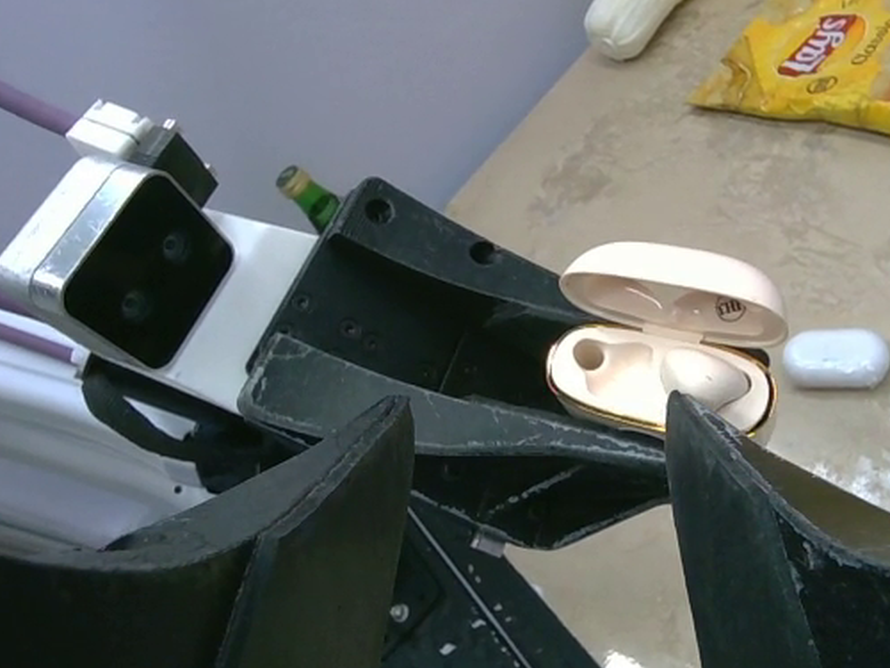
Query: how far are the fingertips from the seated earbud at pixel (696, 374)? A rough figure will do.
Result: around 4 cm
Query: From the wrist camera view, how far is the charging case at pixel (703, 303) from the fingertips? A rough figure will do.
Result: around 4 cm
